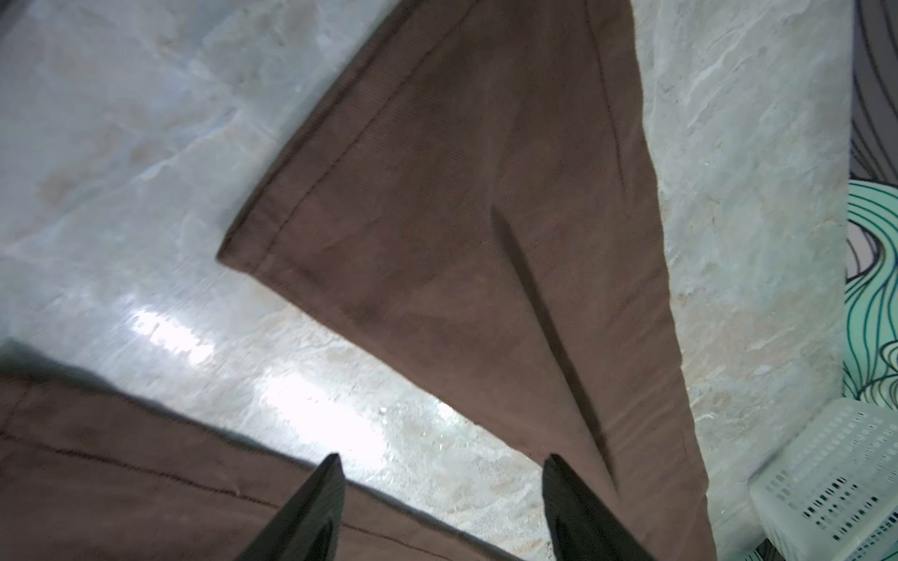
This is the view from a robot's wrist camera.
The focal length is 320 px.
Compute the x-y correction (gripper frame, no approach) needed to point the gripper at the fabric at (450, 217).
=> 0.6 cm to the right; 4.6 cm up
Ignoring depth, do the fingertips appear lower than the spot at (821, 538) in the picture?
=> No
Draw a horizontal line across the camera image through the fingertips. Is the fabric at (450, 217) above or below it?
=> Above
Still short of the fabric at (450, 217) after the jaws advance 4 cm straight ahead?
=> Yes
